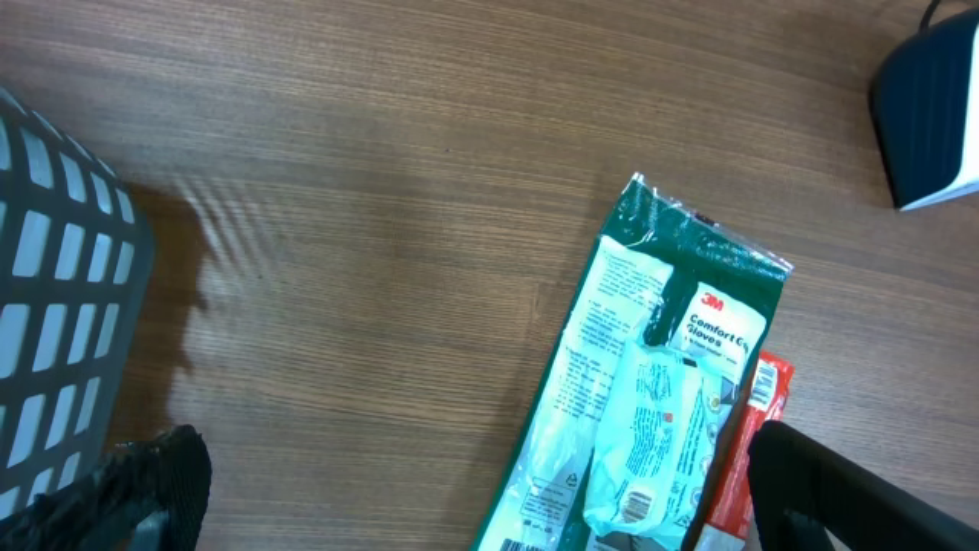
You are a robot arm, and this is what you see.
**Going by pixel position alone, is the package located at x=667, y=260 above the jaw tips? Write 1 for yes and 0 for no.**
1

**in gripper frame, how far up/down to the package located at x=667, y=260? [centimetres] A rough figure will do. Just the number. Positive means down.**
6

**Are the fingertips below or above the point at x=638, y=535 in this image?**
above

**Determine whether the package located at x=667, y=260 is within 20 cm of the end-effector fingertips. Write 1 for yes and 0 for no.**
0

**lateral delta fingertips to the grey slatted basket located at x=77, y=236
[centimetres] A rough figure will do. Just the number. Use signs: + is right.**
-17

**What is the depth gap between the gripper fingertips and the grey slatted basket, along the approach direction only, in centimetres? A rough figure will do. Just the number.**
12

